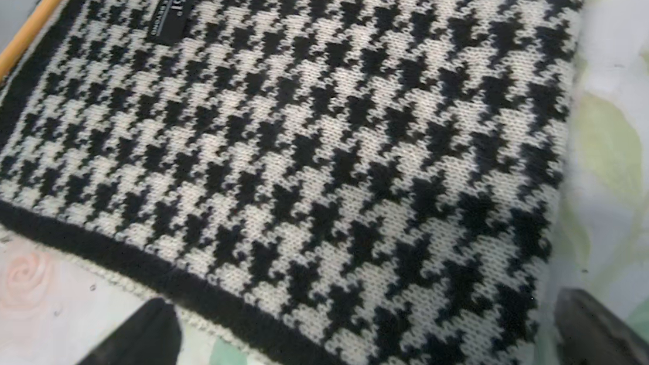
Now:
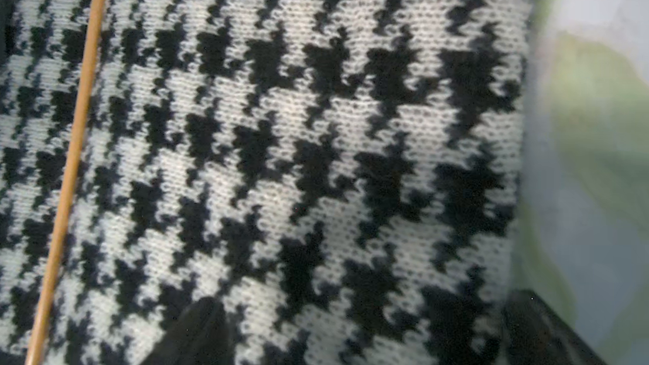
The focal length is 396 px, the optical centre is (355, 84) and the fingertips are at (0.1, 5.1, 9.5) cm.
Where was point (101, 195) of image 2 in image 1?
[263, 141]
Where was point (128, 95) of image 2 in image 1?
[297, 78]
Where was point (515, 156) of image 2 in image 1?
[563, 148]
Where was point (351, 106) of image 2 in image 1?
[468, 106]
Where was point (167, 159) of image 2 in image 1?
[328, 122]
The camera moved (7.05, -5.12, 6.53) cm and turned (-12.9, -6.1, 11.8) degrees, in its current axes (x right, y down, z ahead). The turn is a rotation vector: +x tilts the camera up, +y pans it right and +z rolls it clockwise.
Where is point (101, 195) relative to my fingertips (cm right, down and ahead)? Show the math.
Match in image 1: (263, 141)
Lens distortion: small
Corrected for the turn = (263, 141) rotated by (12.9, 6.1, -11.8) degrees = (311, 65)
Disparity in x = 311 − 101 = 210 px
Pixels from centre = 311 − 355 = -44 px
Depth = (focal length × move right − pixels from centre × move ahead) / disparity = (396 × 7.05 − (-44) × 6.53) / 210 = (2791.8 − (-287.32)) / 210 = 3079.12 / 210 = 14.7 cm
Right of the camera ≈ -9.5 cm
Down from the camera ≈ 3.8 cm
Offset = (right, down, depth) − fingertips = (-9.5, 3.8, 14.7) − (0.1, 5.1, 9.5) = (-9.6, -1.3, 5.2) cm
Is that point where the fingertips would close? no
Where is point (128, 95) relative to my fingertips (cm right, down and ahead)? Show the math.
Match in image 1: (297, 78)
Lens distortion: small
Corrected for the turn = (297, 78) rotated by (12.9, 6.1, -11.8) degrees = (329, -4)
Disparity in x = 329 − 128 = 201 px
Pixels from centre = 329 − 355 = -26 px
Depth = (focal length × move right − pixels from centre × move ahead) / disparity = (396 × 7.05 − (-26) × 6.53) / 201 = (2791.8 − (-169.78)) / 201 = 2961.58 / 201 = 14.7 cm
Right of the camera = (x − centre x) × depth / focal length = (128 − 355) × 14.7 / 396 = -8.4 cm
Down from the camera = (y − centre y) × depth / focal length = (95 − 84) × 14.7 / 396 = 0.4 cm
Offset = (right, down, depth) − fingertips = (-8.4, 0.4, 14.7) − (0.1, 5.1, 9.5) = (-8.5, -4.7, 5.2) cm
Is that point where the fingertips would close? no
